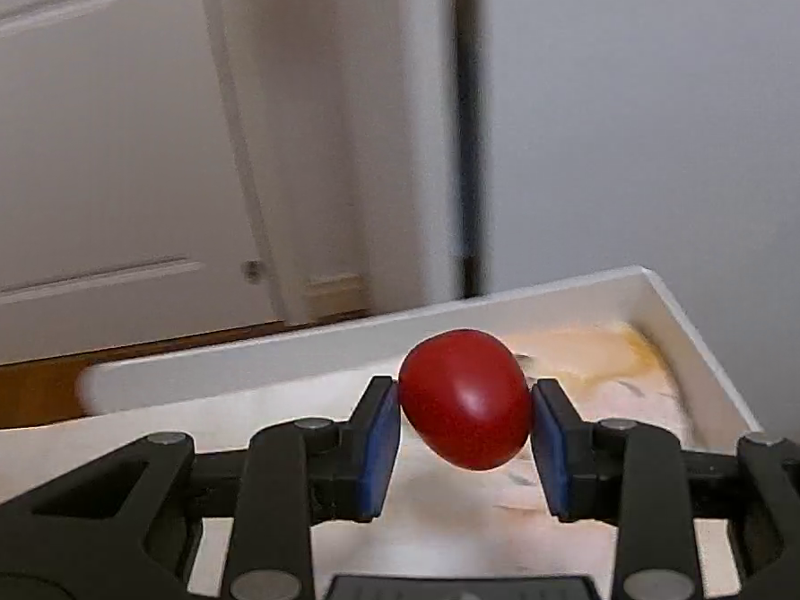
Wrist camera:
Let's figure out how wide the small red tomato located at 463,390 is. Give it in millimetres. ~25 mm.
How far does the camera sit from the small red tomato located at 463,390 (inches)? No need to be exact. ~5 in.
